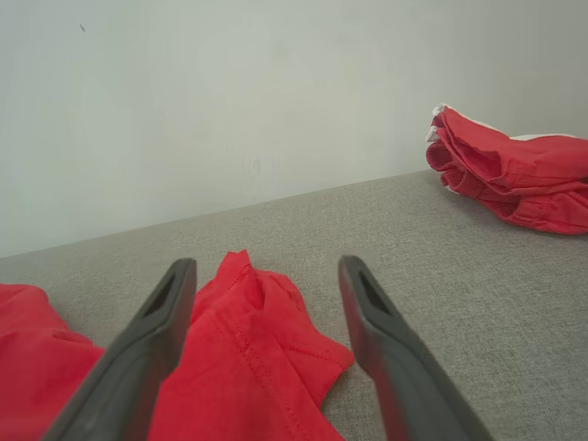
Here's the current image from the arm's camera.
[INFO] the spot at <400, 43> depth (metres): 0.46
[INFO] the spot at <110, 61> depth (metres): 0.47
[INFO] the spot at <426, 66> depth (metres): 0.47
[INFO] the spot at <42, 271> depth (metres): 0.36
